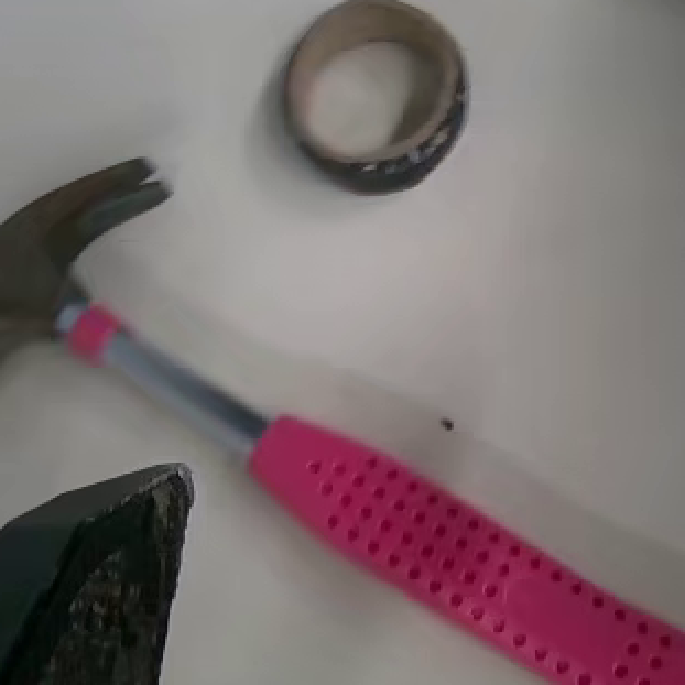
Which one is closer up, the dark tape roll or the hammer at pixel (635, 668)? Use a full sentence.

In this photo, of the dark tape roll and the hammer at pixel (635, 668), the one closer to the camera is the hammer.

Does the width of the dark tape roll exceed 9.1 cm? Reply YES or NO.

NO

